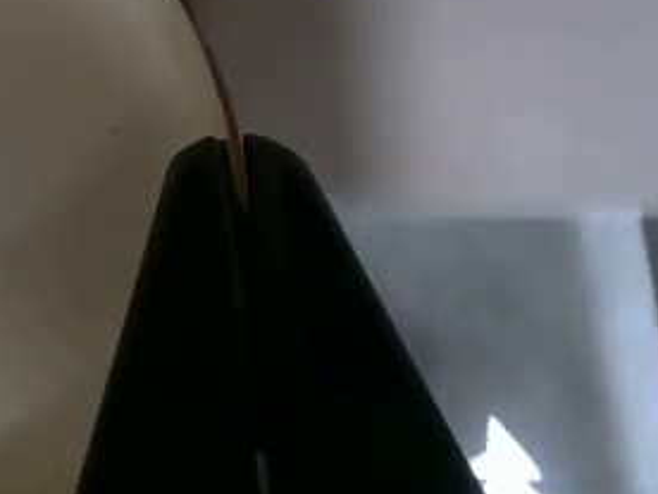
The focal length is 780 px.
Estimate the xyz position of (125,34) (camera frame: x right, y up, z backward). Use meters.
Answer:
(-0.038, 0.040, -0.139)

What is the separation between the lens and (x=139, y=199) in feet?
0.489

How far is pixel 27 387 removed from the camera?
0.518 ft

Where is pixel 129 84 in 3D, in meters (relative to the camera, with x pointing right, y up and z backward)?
(-0.038, 0.031, -0.142)

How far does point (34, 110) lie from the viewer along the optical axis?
146 millimetres

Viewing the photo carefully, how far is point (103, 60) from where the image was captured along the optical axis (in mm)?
141

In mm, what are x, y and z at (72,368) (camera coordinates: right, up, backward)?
(-53, -25, -157)

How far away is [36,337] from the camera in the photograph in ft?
0.514

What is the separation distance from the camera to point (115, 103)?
0.471ft

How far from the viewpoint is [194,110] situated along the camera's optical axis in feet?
0.460

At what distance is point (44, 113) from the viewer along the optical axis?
0.146 metres

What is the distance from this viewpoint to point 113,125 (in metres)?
0.145
